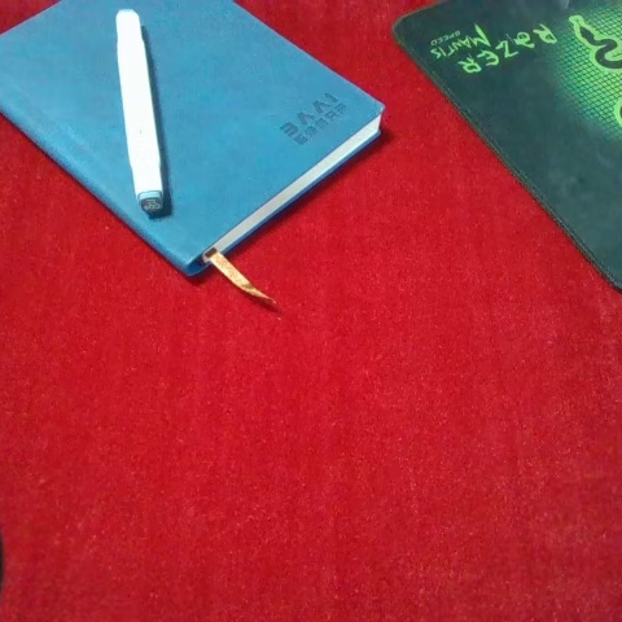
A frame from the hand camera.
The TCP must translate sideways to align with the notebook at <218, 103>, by 1.7in to the left.
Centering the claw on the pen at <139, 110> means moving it 3.4in to the left and 0.3in up.
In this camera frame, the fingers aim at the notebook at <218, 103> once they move up.
